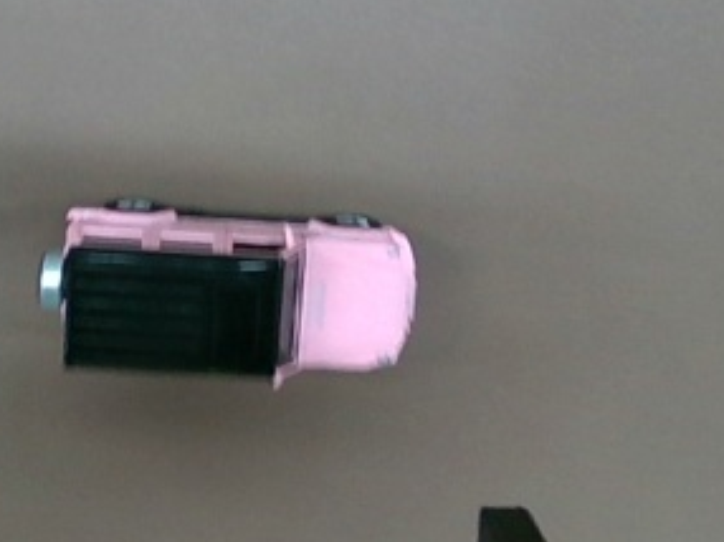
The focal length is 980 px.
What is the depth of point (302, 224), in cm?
36.1
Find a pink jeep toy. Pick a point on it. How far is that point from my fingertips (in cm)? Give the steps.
Where the fingertips would meet: at (191, 524), depth: about 16.4 cm
Pink jeep toy: at (158, 287), depth: about 32.5 cm
Ahead = object depth - fingertip depth = 32.5 - 16.4 = 16.1 cm
Right of the fingertips: about -2.1 cm
Down from the fingertips: about -1.8 cm
Distance = sqrt(ahead^2 + right^2 + down^2) = sqrt(16.1^2 + (-2.1)^2 + (-1.8)^2) = 16.3 cm
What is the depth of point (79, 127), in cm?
36.1
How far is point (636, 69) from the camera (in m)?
0.364
